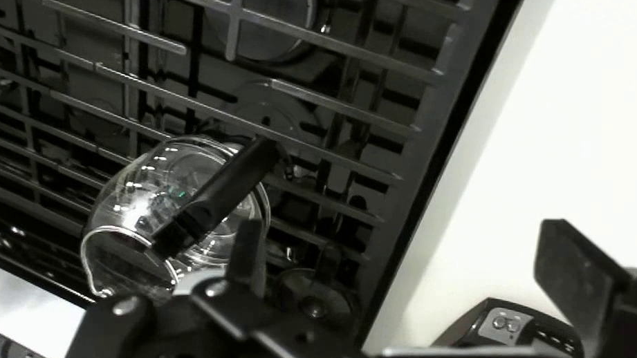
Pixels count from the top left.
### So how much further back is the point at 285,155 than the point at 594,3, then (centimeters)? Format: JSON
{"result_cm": 13.9}

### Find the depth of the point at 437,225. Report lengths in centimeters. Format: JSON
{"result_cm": 51.0}

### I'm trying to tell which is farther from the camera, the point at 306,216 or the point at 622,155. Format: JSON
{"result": "point at 306,216"}

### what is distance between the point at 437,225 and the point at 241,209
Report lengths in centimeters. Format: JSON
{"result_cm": 19.5}

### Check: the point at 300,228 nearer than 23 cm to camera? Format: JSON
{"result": false}

